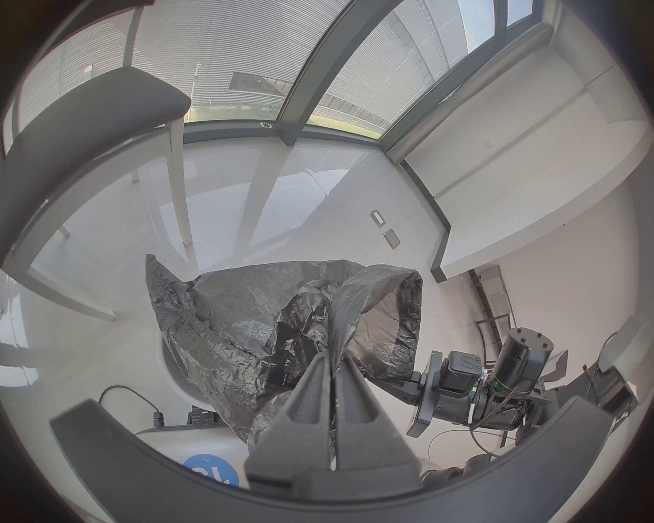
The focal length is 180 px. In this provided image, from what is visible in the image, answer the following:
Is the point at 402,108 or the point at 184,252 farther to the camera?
the point at 402,108

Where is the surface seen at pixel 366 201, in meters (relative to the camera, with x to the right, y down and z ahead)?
(0.270, -0.414, 1.152)

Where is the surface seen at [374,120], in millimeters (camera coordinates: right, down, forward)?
(465, -1402, 1416)

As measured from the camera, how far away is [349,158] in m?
1.300

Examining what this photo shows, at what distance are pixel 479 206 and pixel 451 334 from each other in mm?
1591

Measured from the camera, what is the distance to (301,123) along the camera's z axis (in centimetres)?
81.8

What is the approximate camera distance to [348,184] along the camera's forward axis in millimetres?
1115

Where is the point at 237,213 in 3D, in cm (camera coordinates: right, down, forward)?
(-34.0, -18.6, 61.5)

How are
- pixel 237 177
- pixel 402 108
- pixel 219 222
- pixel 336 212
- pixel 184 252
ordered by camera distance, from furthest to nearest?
pixel 402 108 → pixel 336 212 → pixel 237 177 → pixel 219 222 → pixel 184 252

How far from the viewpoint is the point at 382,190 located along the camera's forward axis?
137.5cm

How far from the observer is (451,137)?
1508mm

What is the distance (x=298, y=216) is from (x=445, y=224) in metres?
2.132

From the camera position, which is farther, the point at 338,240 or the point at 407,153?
the point at 407,153

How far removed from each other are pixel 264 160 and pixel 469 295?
2.442 m

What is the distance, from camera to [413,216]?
1.532m

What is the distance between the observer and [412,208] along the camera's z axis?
1606mm

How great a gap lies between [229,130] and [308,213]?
0.596 meters

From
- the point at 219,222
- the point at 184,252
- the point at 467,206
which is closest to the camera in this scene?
the point at 184,252

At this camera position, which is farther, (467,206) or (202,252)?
(467,206)

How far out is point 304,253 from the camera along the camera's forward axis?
0.712 metres

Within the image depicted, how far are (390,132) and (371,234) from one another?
1.595m

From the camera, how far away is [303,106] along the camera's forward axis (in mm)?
731

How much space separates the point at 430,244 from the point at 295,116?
1502 mm
